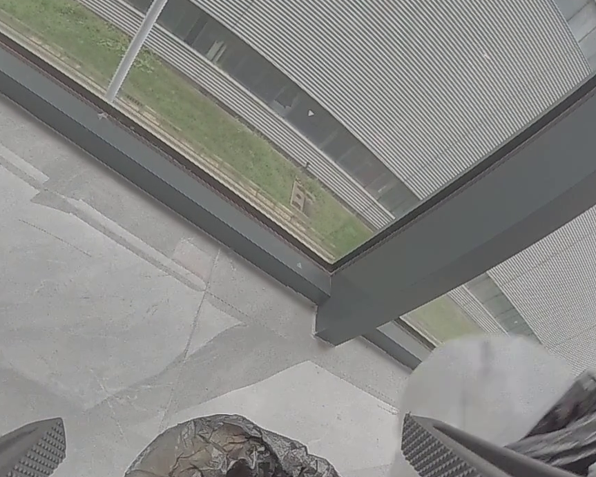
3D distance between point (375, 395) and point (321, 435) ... 23 centimetres
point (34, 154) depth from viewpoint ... 48 centimetres
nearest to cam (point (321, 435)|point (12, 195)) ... point (12, 195)
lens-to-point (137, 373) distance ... 44 centimetres
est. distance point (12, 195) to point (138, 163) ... 23 centimetres
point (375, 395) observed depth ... 81 centimetres
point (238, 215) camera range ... 72 centimetres
